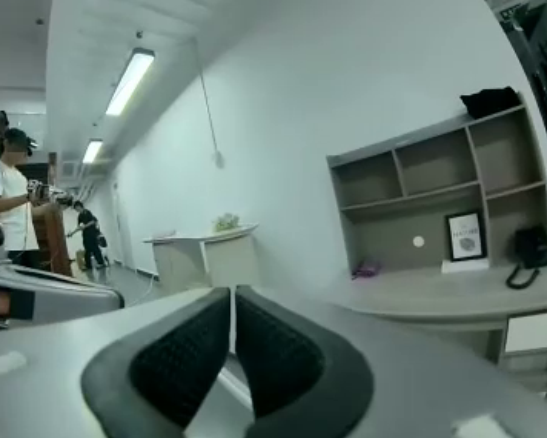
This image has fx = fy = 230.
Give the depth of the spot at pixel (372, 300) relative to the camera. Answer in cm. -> approx. 88.9 cm
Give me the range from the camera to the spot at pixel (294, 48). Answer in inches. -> approx. 47.1 in
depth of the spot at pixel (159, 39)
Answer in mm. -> approx. 1622 mm
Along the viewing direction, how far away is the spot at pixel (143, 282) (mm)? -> approx. 3068 mm
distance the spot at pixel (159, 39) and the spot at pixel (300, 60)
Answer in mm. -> approx. 1535 mm
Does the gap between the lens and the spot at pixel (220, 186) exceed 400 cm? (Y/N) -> N
